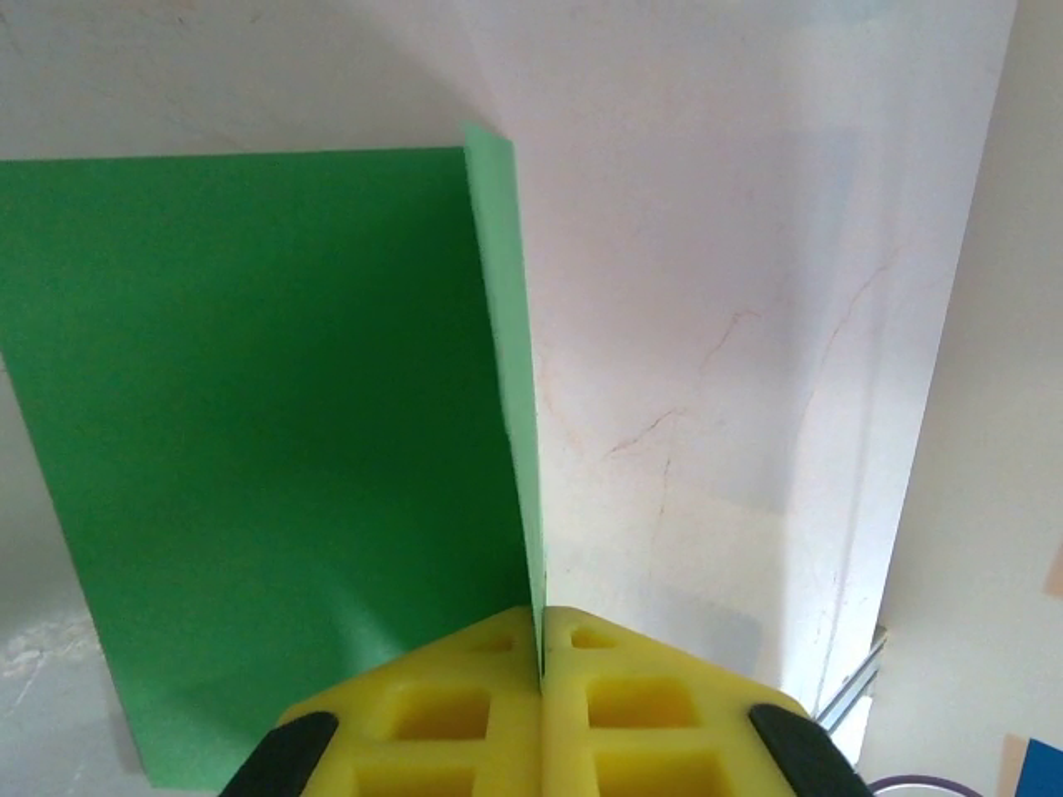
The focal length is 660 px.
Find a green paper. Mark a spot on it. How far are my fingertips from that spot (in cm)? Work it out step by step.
Where the fingertips would meet: at (543, 640), depth ~ 9.4 cm
Green paper: at (249, 352), depth ~ 10.3 cm
Forward = object depth - fingertip depth = 10.3 - 9.4 = 0.9 cm
Right of the fingertips ~ -4.6 cm
Down from the fingertips ~ -4.2 cm
Total distance = sqrt(forward**2 + right**2 + down**2) = sqrt(0.9**2 + (-4.6)**2 + (-4.2)**2) = 6.3 cm
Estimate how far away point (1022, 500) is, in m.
0.564
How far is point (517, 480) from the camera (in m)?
0.152
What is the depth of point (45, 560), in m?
0.091
